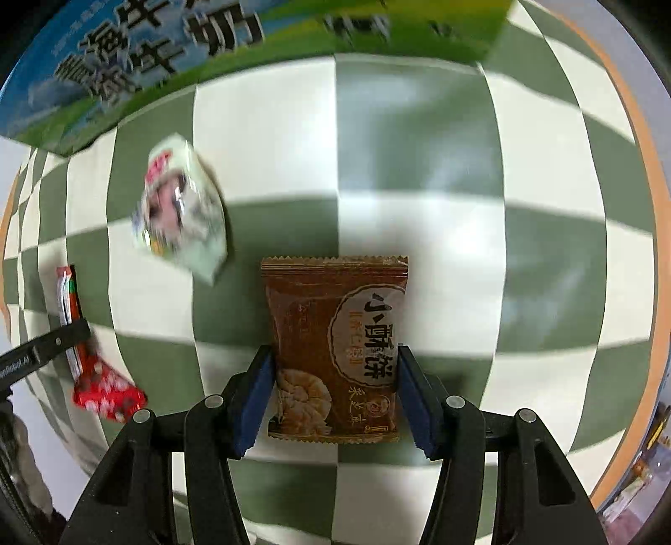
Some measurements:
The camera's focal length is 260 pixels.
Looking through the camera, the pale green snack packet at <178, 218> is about 0.110 m away.
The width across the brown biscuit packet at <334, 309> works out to 0.052 m.
